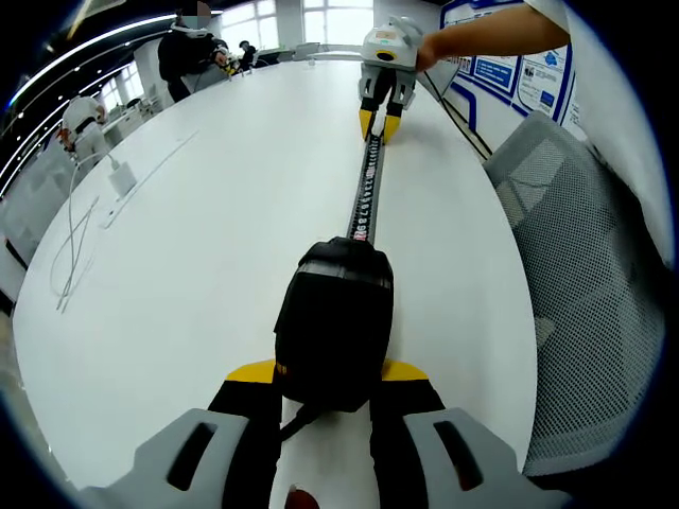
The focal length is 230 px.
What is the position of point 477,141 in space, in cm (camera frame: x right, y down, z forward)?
(173.9, -142.1, 205.2)

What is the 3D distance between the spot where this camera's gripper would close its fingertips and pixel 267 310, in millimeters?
74

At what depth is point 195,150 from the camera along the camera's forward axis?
1.072ft

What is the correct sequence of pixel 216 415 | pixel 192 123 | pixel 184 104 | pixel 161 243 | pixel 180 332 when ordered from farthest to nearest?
pixel 184 104, pixel 192 123, pixel 161 243, pixel 180 332, pixel 216 415

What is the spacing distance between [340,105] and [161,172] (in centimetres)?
39.8

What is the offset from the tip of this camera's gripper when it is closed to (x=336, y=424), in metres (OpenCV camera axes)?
(-0.002, 0.048, 0.000)

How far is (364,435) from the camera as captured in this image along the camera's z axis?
0.111 m

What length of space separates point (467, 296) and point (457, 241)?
61mm

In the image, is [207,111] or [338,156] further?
[207,111]

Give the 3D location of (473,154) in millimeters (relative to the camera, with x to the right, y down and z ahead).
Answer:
(252, -189, 319)

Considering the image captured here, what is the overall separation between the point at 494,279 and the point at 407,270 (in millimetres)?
94

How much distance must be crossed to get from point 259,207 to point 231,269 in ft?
0.258

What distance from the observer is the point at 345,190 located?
0.241 m

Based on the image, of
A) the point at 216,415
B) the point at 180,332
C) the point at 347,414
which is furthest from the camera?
the point at 180,332

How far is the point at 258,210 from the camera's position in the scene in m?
0.224

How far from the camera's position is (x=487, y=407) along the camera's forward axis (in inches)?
4.43

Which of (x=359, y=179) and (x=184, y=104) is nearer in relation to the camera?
(x=359, y=179)

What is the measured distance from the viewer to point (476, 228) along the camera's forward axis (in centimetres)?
21.3

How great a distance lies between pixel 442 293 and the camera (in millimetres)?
170

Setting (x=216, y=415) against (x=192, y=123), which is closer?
(x=216, y=415)

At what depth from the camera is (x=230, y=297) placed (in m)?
0.167

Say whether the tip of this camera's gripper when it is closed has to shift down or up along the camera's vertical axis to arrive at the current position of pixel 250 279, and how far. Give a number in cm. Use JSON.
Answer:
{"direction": "up", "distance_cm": 4.1}

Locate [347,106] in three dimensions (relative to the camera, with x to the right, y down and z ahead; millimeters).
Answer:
(28, -340, 421)

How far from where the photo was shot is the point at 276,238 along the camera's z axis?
0.661 feet

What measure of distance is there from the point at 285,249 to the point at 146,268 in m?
0.162

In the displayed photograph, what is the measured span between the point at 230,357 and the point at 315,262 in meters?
0.115

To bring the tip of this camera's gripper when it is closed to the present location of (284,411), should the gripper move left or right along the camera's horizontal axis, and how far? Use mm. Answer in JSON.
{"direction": "left", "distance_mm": 36}
